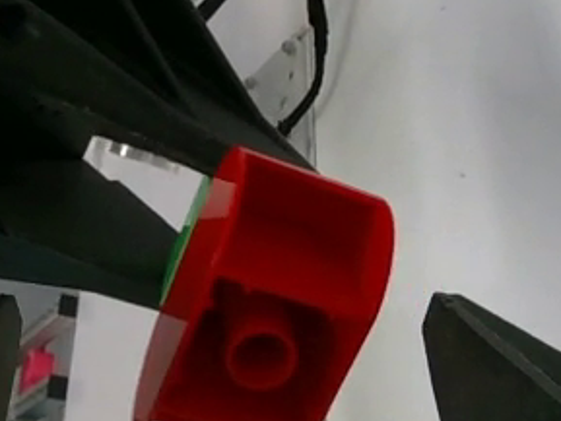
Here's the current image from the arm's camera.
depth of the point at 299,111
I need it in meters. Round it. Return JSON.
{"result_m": 0.60}

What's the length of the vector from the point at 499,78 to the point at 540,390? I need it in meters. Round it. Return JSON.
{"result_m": 0.38}

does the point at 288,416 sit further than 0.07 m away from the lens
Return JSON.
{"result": true}

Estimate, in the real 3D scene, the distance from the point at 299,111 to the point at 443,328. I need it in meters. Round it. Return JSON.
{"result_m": 0.47}

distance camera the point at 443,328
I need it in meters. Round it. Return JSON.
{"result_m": 0.14}

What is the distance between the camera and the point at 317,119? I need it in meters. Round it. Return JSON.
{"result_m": 0.61}

